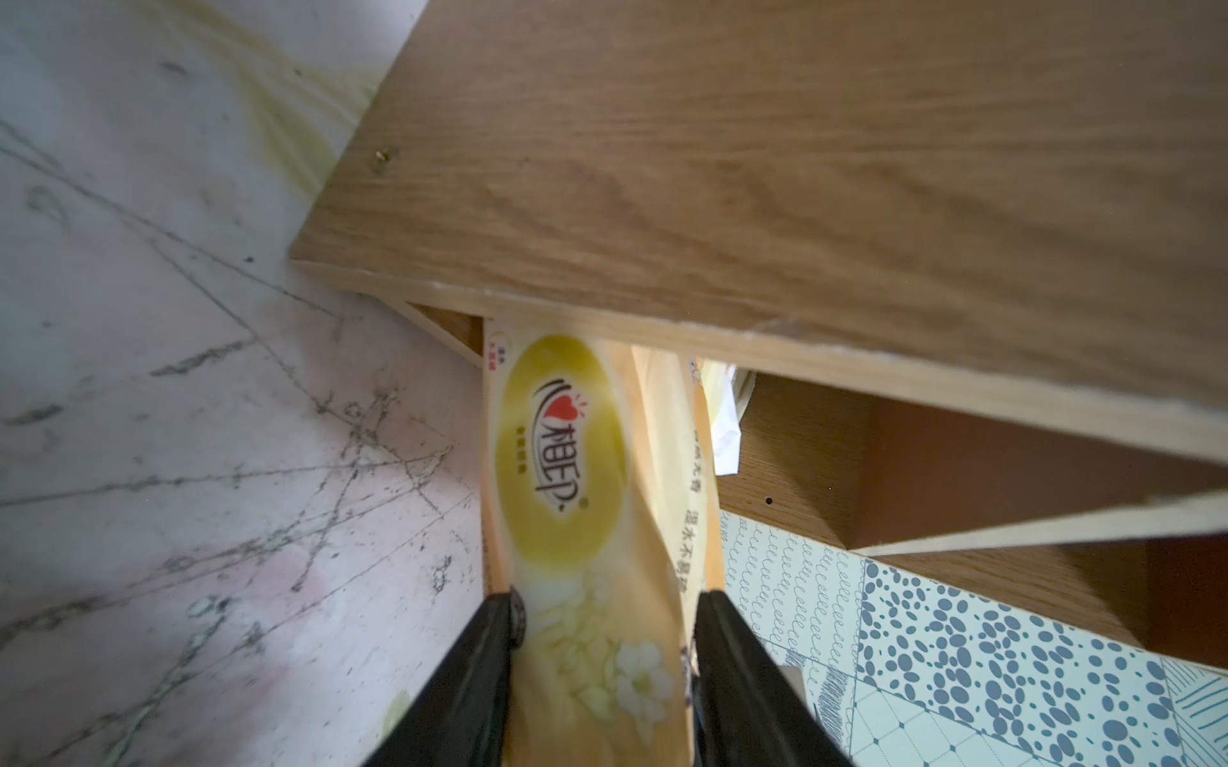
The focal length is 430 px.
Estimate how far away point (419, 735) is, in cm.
6.0
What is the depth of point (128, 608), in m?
0.086
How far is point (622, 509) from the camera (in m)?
0.082
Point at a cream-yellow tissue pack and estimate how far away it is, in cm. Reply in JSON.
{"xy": [598, 483], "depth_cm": 8.4}
